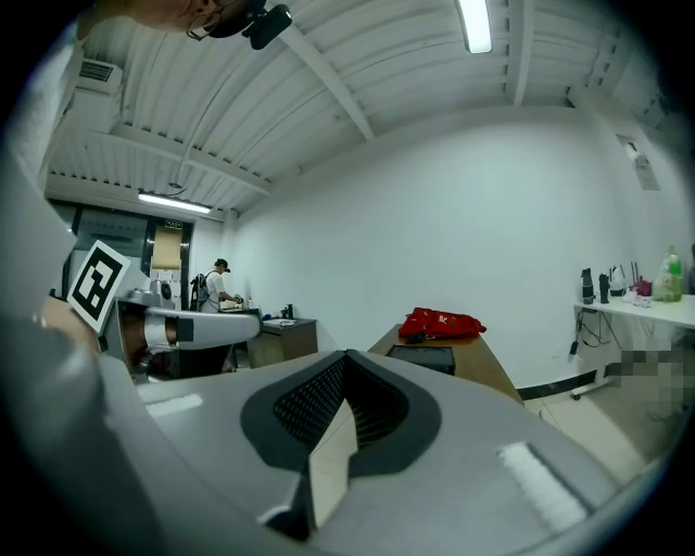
<question>the depth at the box @ x=425, y=355?
a) 87 cm
b) 52 cm</question>
<answer>b</answer>
<question>Is the surface at x=291, y=176 more than 120 cm from where the picture was taken?
a) Yes
b) No</question>
<answer>a</answer>
<question>The surface at x=465, y=249 is how far from the camera?
a) 39 cm
b) 110 cm
c) 65 cm
d) 23 cm</question>
<answer>b</answer>
<question>Find the distance between the surface at x=459, y=256 and the box @ x=425, y=355.
a) 94 cm
b) 196 cm</question>
<answer>a</answer>
